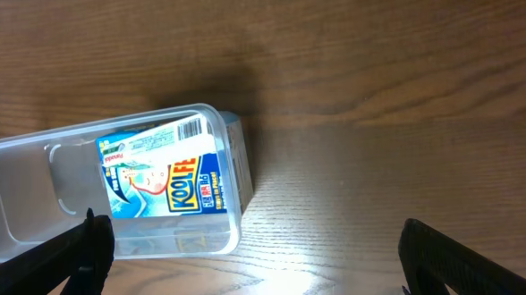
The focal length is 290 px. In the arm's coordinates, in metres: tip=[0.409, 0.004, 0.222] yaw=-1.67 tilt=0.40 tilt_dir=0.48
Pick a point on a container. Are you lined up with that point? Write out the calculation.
Container: at (38, 184)
Going straight down, the gripper lands at: (305, 146)
Offset right in the image ≈ -0.360 m
Offset up in the image ≈ -0.064 m
Image right, in the arm's axes = (cos(yaw), sin(yaw)) = (cos(-1.67), sin(-1.67)) = (-0.099, -0.995)
Image up, in the arm's axes = (-sin(yaw), cos(yaw)) = (0.995, -0.099)
Move = offset right × image right + offset up × image up = -0.360 × (-0.099, -0.995) + (-0.064) × (0.995, -0.099) = (-0.028, 0.365) m
Goal = tip + move = (0.409, 0.004) + (-0.028, 0.365) = (0.381, 0.369) m
Distance to move = √((-0.028)² + 0.365²) = 0.366 m
Lined up (within 0.02 m)? 0.366 ≥ 0.02, so no
